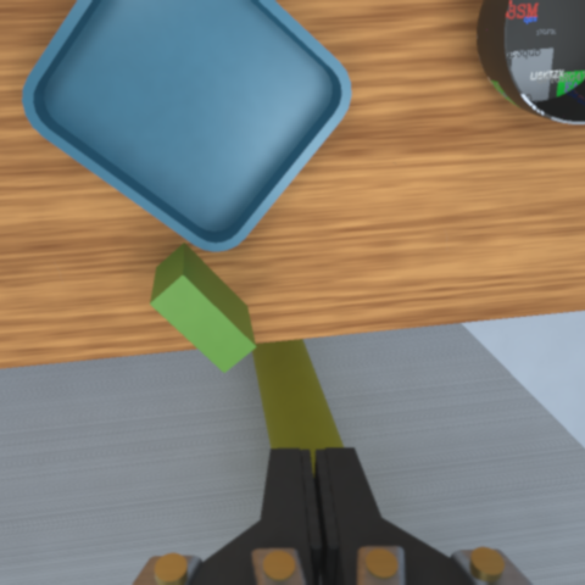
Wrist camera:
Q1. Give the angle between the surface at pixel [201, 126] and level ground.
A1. 0 deg

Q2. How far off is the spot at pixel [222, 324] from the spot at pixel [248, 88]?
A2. 16.5 cm

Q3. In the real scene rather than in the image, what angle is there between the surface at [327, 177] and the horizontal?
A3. 0 deg

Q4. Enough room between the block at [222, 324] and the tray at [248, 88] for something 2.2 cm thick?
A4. no

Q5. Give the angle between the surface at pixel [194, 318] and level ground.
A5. 0 deg

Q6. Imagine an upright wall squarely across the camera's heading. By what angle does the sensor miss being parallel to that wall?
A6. 66 deg

